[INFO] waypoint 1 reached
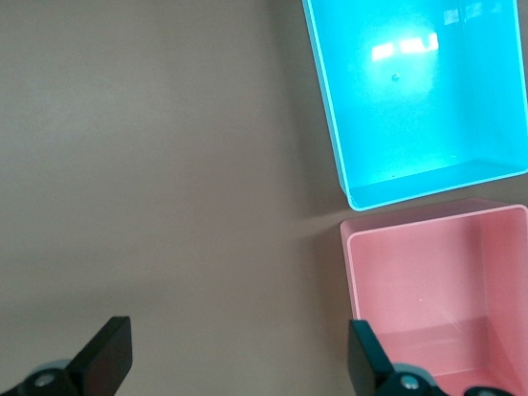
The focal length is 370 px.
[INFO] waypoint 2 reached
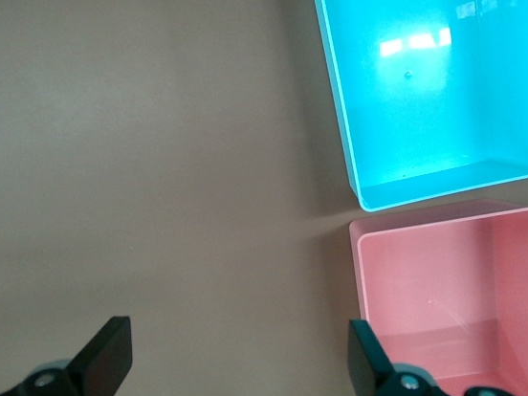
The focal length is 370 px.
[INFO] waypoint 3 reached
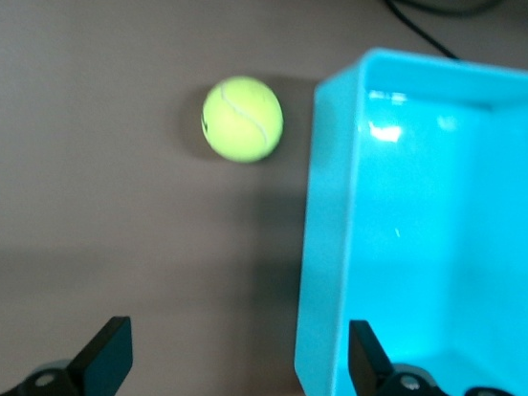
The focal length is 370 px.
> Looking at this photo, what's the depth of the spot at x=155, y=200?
33.0 centimetres
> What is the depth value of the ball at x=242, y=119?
26.6 centimetres
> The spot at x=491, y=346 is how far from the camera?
40.1 centimetres
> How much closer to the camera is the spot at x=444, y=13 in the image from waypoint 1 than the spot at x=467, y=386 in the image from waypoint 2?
8.5 centimetres
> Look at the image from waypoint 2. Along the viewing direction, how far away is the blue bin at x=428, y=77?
52.8 centimetres
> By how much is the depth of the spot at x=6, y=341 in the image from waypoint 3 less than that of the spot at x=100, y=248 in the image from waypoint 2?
26.9 centimetres
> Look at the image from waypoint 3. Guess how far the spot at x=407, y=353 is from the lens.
42.1 centimetres
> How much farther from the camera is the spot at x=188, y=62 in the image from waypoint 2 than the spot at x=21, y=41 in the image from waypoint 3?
24.6 centimetres
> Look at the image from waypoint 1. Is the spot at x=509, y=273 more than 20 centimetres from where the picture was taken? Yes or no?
yes
